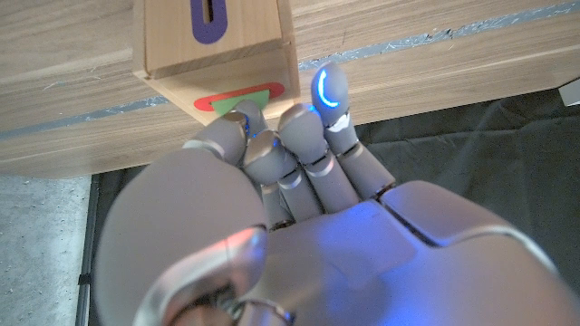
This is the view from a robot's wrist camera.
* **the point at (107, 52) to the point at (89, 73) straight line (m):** 0.04
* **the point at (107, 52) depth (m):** 0.19
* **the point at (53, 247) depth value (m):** 0.58
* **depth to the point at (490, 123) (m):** 0.52
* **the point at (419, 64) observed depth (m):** 0.30
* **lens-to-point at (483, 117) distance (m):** 0.52
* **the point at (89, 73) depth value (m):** 0.21
